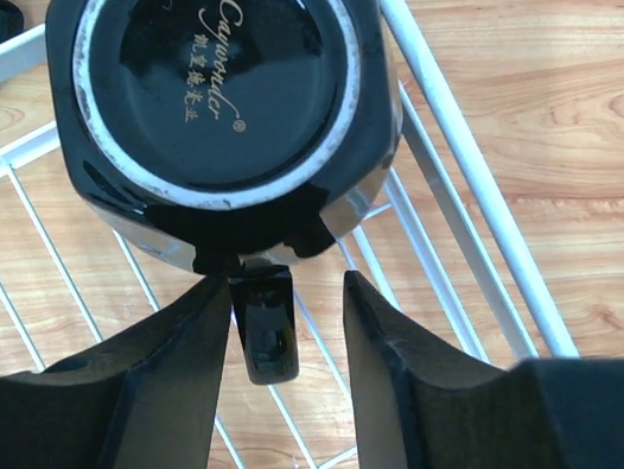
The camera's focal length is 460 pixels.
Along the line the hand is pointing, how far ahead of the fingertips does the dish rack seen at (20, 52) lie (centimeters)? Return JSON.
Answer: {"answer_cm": 3.2}
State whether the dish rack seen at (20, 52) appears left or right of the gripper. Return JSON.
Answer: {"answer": "left"}
